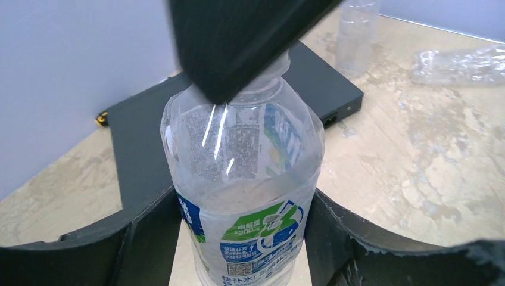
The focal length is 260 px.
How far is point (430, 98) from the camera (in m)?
0.464
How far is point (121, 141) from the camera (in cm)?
48.8
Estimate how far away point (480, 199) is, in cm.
35.1
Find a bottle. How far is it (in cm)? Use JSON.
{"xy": [360, 36], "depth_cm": 45.1}
